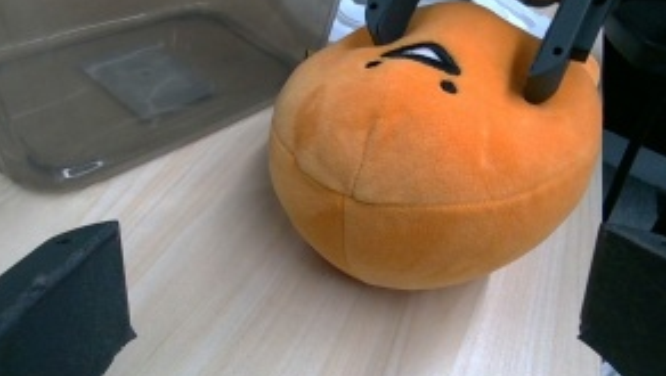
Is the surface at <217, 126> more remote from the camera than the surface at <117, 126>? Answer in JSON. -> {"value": true}
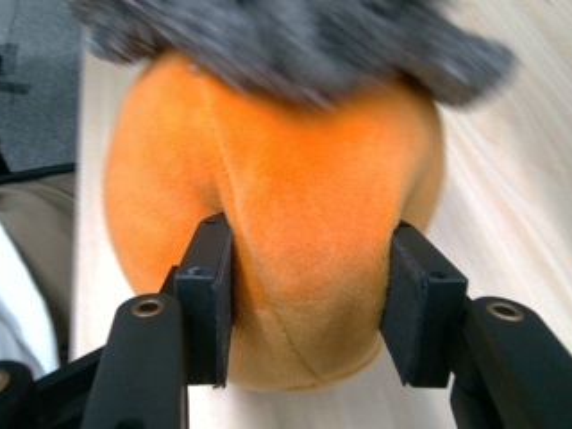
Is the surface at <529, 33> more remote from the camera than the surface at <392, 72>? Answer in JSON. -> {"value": true}
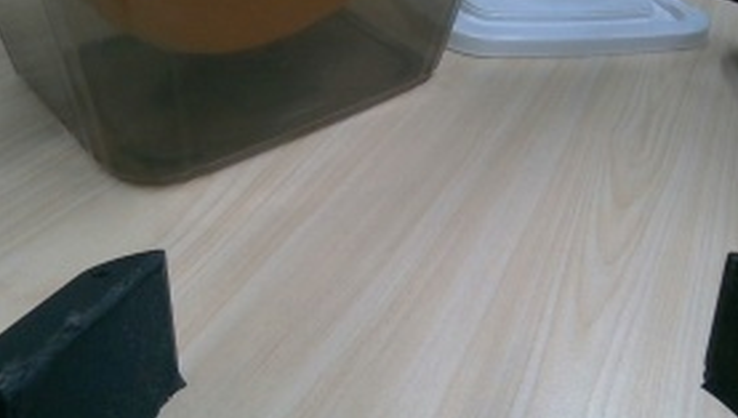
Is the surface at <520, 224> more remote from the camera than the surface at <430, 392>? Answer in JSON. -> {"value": true}
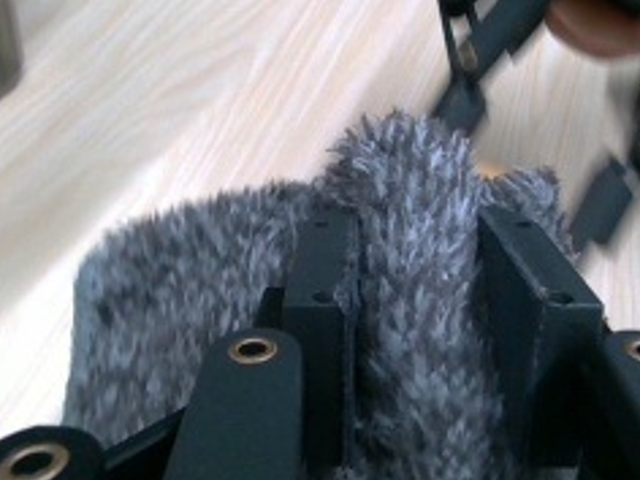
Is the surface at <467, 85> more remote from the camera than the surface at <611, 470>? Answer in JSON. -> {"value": true}
